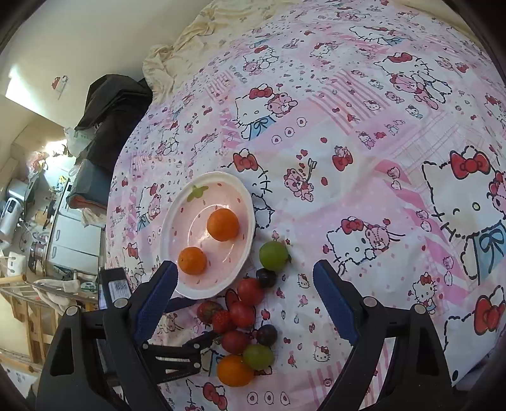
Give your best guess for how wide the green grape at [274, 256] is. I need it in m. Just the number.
0.032

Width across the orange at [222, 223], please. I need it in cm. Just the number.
4.3

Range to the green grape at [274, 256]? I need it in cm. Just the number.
20.2

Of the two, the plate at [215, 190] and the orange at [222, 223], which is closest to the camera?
orange

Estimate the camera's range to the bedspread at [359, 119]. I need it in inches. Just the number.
7.4

